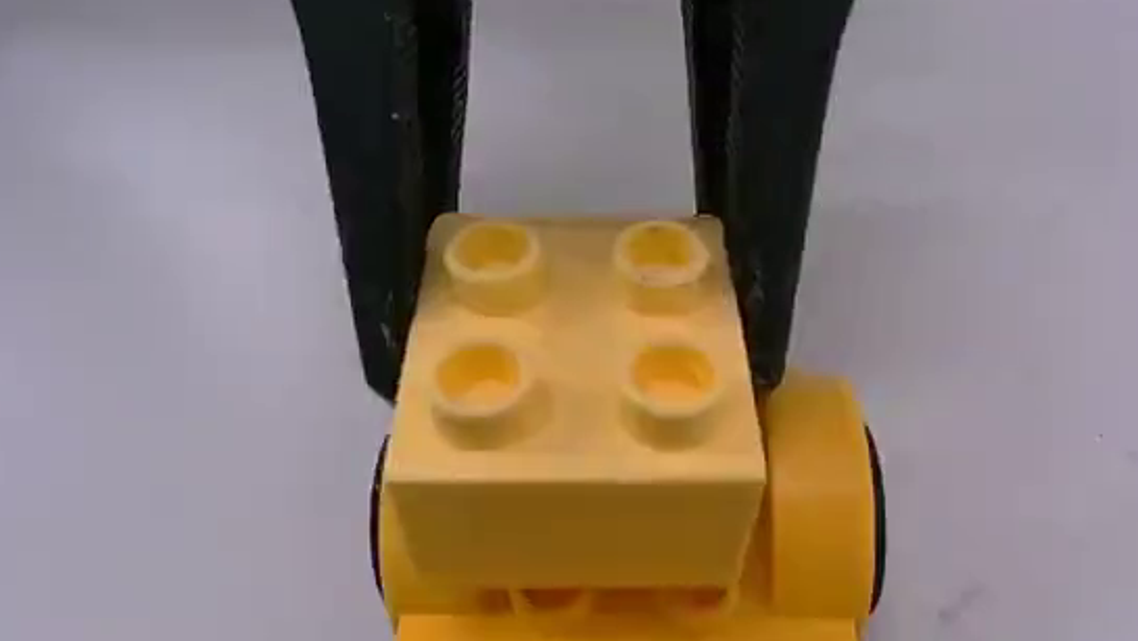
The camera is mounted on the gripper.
Prompt: Do you know how wide the block seen at (579, 437) is? No need to be exact.
Response: 3 cm

Prompt: Distance of the block seen at (579, 437) from the lens? No need to be exact.
Response: 7 cm

